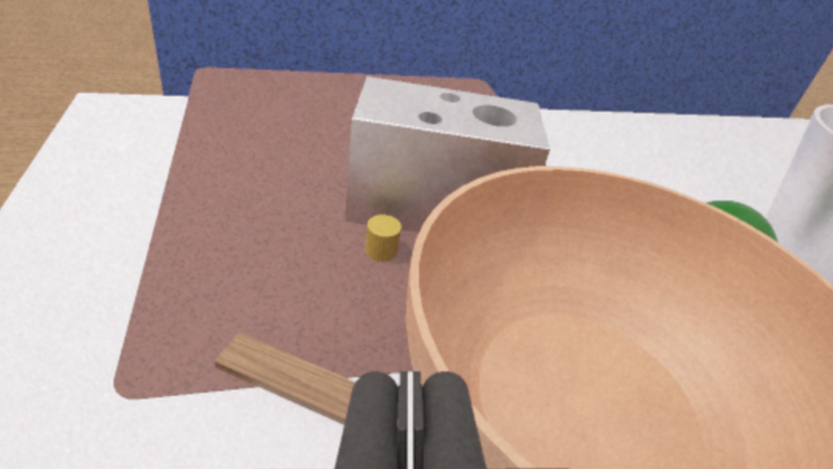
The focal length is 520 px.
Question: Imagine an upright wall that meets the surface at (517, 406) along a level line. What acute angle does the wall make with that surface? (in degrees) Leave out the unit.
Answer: 90

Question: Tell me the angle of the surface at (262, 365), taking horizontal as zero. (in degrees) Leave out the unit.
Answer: 0

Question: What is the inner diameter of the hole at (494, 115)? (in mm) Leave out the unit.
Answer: 27

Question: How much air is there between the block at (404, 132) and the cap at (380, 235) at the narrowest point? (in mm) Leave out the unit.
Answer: 12

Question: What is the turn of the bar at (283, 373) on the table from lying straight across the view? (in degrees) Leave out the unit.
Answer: 21

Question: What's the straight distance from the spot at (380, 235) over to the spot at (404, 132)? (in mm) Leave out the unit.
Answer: 59

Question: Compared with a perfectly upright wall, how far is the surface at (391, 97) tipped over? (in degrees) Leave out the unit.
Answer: 90

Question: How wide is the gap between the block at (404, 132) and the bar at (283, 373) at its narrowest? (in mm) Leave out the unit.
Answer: 105

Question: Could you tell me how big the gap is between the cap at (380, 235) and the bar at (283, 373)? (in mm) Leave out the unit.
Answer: 81

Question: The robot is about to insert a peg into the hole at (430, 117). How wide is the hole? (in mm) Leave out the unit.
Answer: 14

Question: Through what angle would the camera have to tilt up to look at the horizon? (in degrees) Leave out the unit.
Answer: 40

